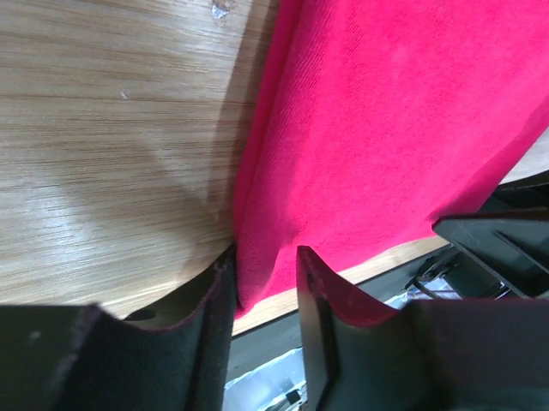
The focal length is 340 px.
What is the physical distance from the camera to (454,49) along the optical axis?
0.107m

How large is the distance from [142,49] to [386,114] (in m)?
0.082

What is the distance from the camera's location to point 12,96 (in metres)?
0.061

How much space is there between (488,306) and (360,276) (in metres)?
0.288

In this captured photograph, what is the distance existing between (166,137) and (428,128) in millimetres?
104

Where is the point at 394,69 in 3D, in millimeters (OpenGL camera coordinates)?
(36, 42, -101)

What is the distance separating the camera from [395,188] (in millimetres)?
163

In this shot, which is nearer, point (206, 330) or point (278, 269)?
point (206, 330)

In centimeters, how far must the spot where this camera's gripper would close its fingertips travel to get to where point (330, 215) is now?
3.2

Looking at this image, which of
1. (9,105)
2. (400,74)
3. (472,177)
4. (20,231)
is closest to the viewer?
(9,105)

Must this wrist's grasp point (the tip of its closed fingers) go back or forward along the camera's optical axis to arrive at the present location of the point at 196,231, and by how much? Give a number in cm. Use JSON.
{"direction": "back", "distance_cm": 2.6}

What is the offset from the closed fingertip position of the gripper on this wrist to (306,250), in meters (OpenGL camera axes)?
(0.016, 0.001, 0.017)

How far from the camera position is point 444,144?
152 mm

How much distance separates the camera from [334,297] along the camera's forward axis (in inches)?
3.37

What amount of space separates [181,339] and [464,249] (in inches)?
9.15

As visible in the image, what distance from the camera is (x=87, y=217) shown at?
0.299 feet

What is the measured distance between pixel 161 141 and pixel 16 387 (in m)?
0.066

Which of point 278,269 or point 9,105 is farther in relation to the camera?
point 278,269

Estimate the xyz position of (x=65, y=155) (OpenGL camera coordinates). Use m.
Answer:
(-0.047, 0.012, -0.075)

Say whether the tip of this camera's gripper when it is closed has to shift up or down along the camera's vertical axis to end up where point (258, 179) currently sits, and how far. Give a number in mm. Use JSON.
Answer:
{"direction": "up", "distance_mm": 27}

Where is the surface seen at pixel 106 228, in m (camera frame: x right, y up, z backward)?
(-0.049, -0.006, -0.098)

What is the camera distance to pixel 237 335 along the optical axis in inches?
9.76

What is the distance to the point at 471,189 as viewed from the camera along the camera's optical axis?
0.216m

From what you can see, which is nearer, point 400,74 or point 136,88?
point 136,88

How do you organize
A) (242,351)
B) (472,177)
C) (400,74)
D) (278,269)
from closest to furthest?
(400,74), (278,269), (472,177), (242,351)

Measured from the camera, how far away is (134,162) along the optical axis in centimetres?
8.6

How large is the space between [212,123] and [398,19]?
5.6 centimetres
